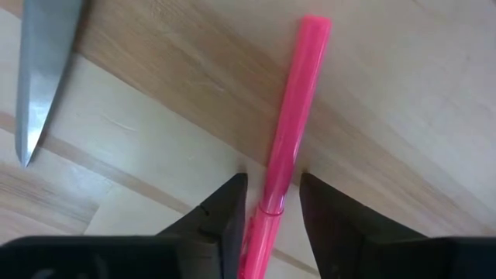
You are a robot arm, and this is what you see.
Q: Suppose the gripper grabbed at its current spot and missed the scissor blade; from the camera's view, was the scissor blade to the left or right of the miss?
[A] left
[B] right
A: [A]
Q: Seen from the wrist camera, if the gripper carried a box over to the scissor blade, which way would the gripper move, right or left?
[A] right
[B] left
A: [B]
